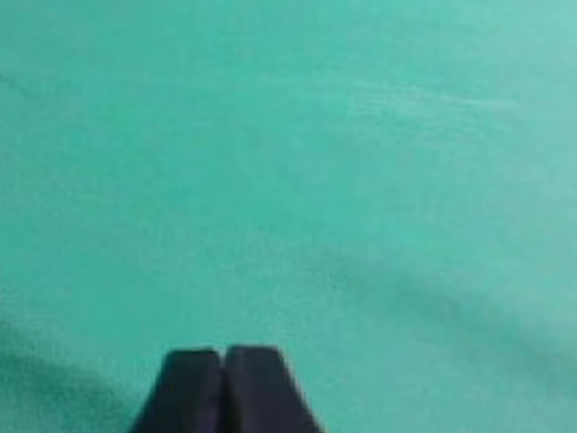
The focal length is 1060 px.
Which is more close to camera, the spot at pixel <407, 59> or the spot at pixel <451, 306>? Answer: The spot at pixel <451, 306>
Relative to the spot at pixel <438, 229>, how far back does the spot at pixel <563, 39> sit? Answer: 9.1 centimetres
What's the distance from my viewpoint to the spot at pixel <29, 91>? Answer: 36.9 centimetres
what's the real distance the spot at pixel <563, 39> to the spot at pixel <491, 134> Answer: 7.5 centimetres
